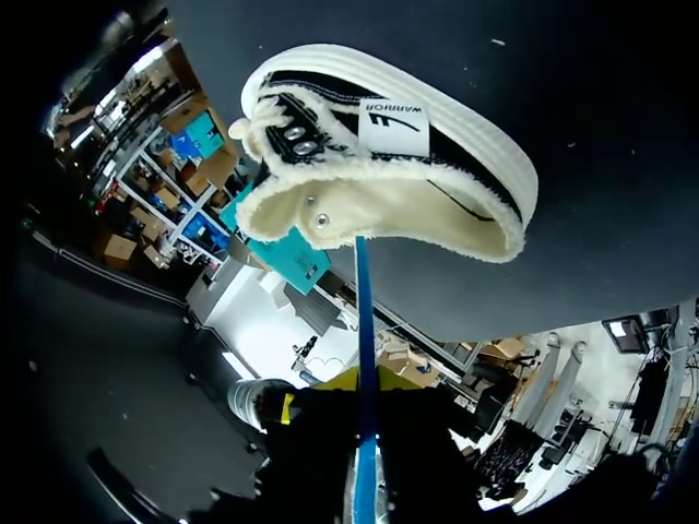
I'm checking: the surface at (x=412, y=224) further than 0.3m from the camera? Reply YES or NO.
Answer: NO
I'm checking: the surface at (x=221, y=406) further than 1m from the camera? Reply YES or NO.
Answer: YES
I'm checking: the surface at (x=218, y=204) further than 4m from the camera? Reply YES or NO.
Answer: NO
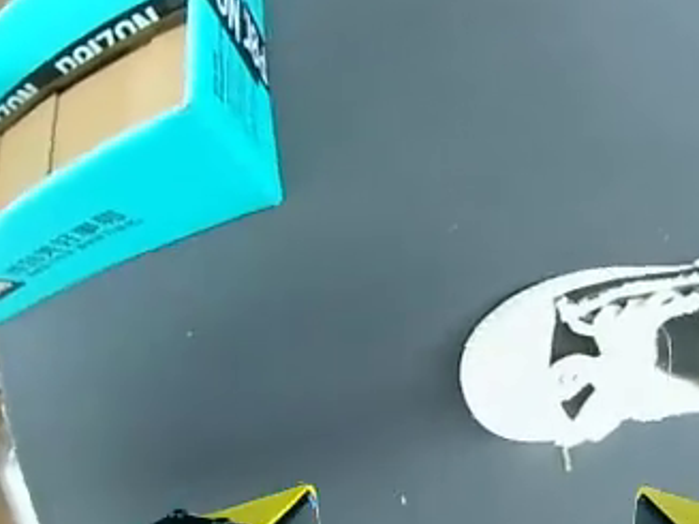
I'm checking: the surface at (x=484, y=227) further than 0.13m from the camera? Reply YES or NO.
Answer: YES
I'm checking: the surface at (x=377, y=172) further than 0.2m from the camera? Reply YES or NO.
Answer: YES
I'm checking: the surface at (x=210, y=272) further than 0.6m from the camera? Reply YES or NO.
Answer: NO
